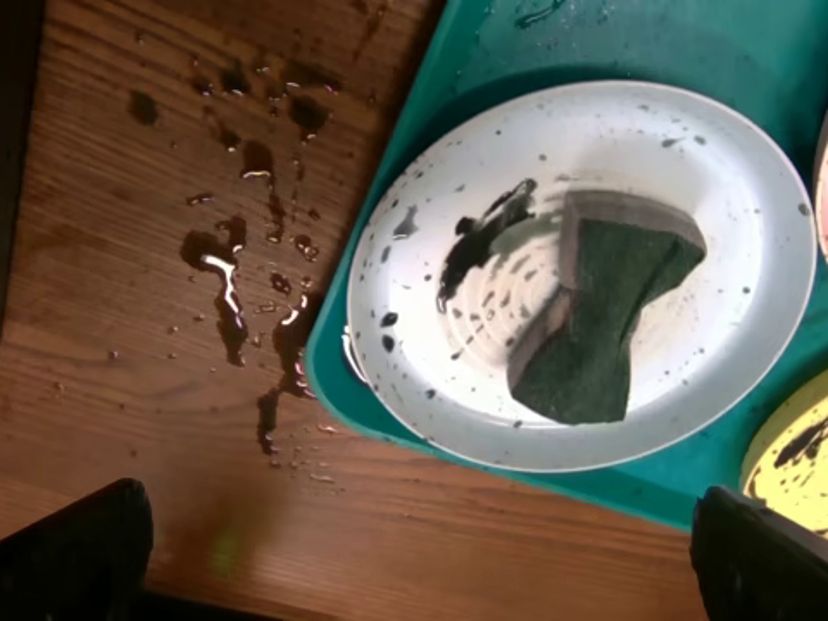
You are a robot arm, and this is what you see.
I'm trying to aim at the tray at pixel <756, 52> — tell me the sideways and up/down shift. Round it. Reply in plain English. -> The offset is 12 cm to the right and 7 cm up.
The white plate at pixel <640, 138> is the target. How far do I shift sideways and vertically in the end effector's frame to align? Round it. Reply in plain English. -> The sideways and vertical offset from the gripper's axis to the white plate at pixel <640, 138> is 8 cm to the right and 4 cm up.
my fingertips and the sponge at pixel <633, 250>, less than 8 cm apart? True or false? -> false
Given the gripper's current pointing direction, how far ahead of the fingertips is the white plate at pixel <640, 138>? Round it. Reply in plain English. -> It's 14 cm.
